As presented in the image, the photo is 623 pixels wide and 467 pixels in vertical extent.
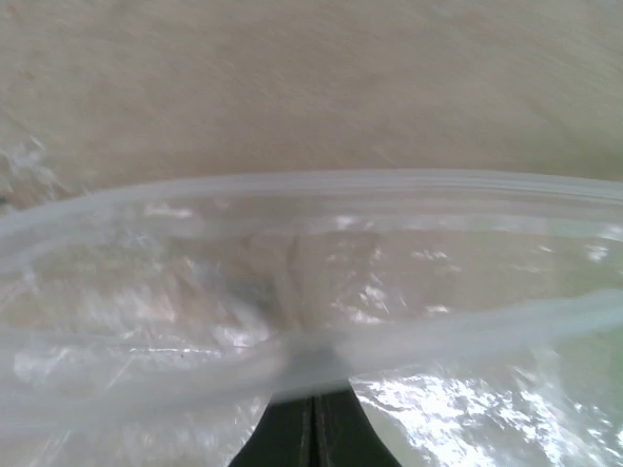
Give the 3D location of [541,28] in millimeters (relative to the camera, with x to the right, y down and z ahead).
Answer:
(45, -40, 80)

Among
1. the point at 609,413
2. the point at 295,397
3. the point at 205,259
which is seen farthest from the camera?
the point at 609,413

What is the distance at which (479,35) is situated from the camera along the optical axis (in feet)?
0.261

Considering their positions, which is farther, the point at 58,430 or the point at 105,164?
the point at 58,430

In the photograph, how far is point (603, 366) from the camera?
0.114 m

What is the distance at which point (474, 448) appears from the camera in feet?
0.388

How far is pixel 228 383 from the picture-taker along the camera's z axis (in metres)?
0.108

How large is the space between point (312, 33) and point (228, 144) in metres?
0.028

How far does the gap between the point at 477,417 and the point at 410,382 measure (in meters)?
0.024

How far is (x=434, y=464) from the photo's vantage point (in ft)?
0.391

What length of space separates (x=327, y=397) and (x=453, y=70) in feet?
0.221

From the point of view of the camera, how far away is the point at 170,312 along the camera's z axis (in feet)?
0.330

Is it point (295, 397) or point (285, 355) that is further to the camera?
point (285, 355)

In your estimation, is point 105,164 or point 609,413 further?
point 609,413

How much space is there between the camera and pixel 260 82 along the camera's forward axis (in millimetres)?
81

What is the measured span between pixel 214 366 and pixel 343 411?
0.160 ft

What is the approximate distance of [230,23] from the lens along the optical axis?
7.7 centimetres

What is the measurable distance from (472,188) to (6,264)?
0.353 ft

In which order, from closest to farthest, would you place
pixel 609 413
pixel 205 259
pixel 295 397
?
pixel 295 397, pixel 205 259, pixel 609 413

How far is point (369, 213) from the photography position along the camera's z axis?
0.093 meters

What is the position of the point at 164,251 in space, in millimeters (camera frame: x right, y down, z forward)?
(-34, 4, 95)

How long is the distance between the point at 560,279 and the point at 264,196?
3.02 inches

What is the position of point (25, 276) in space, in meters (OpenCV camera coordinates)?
(-0.067, 0.010, 0.095)
